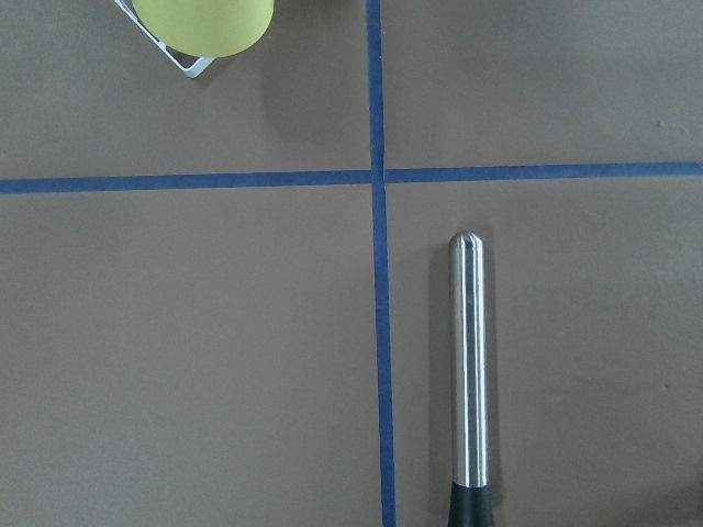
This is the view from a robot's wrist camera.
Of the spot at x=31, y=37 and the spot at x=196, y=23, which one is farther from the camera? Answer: the spot at x=31, y=37
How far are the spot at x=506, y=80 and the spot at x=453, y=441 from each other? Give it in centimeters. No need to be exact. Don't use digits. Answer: twenty-six centimetres
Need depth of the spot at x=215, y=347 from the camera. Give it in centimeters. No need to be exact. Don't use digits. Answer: thirty-six centimetres
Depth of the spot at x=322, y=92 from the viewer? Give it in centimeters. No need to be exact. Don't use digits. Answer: thirty-six centimetres
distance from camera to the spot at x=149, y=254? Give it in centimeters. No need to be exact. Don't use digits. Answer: thirty-six centimetres
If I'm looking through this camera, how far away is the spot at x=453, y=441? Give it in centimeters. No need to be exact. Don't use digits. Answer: thirty-six centimetres
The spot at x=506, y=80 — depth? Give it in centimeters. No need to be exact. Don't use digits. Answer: thirty-six centimetres
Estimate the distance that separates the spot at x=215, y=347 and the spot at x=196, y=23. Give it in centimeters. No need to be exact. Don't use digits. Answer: twenty-one centimetres
